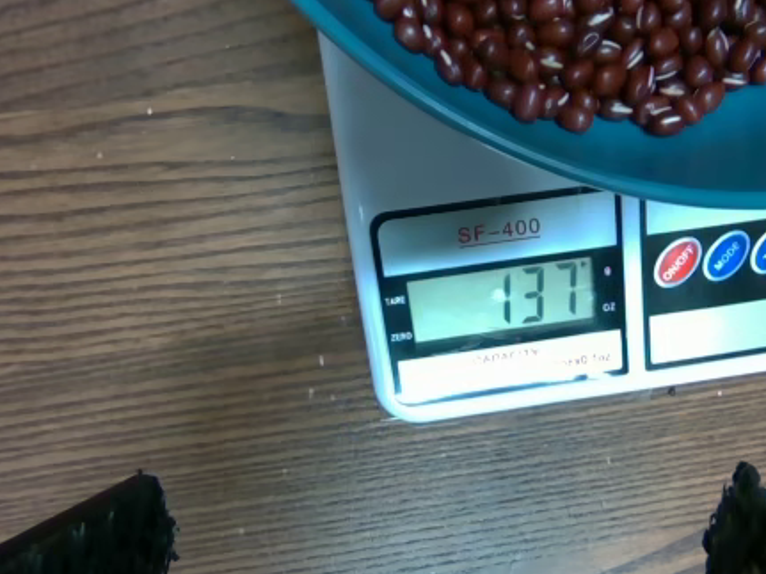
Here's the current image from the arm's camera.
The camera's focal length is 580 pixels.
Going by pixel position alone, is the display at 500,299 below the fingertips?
No.
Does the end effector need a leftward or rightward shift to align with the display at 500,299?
Right.
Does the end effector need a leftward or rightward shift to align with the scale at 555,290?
Right.
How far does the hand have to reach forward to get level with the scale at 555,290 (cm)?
7.8cm.
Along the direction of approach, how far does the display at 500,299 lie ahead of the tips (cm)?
7.6cm.
